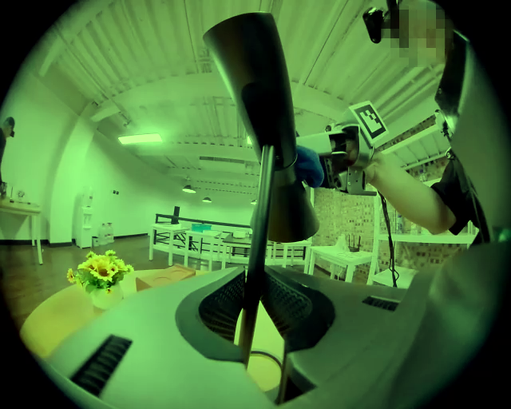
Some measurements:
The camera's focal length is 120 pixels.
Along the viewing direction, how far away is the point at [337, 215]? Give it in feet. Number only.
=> 7.8
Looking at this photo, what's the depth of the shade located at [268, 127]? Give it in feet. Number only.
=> 0.3
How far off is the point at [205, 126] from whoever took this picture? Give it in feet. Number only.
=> 7.4
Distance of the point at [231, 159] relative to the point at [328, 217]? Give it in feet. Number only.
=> 10.0
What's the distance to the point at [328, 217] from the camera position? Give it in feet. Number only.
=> 8.9
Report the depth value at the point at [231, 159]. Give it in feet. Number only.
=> 11.0
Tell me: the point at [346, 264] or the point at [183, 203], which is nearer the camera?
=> point at [346, 264]
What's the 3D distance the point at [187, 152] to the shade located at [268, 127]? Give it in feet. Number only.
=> 11.8
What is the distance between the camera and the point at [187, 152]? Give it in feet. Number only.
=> 9.4
